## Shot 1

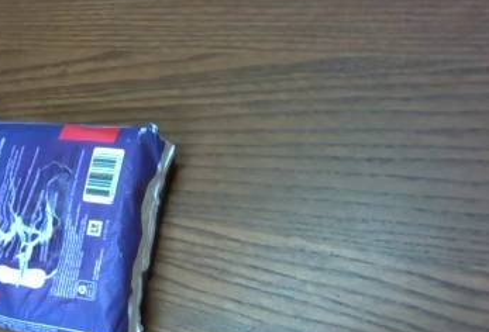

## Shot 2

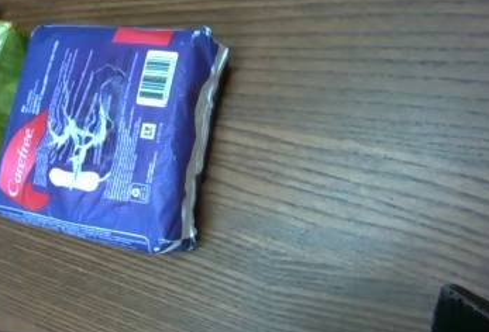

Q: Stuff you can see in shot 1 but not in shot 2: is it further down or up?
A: Up
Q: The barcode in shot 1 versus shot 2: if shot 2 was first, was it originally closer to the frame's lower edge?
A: No
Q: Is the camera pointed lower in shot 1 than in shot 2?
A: No
